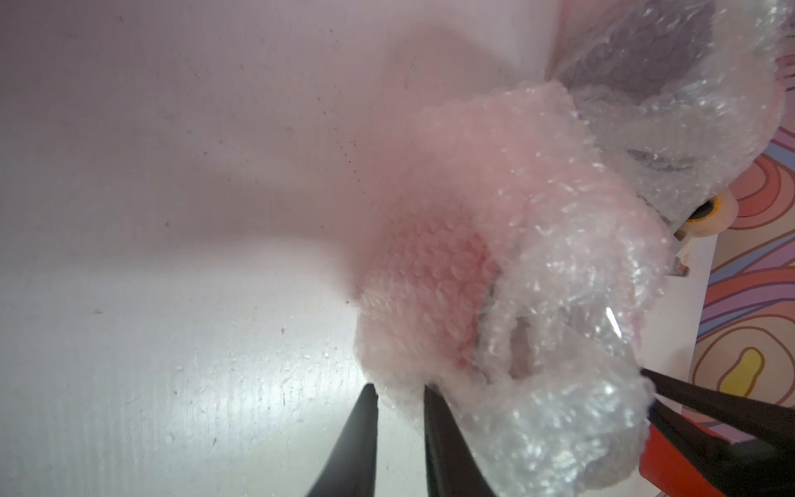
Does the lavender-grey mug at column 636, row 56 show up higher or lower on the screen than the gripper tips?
Higher.
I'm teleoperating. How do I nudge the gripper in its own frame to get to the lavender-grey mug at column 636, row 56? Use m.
Right 0.133 m, up 0.106 m and forward 0.120 m.
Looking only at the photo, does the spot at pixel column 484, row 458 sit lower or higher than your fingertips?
Lower.
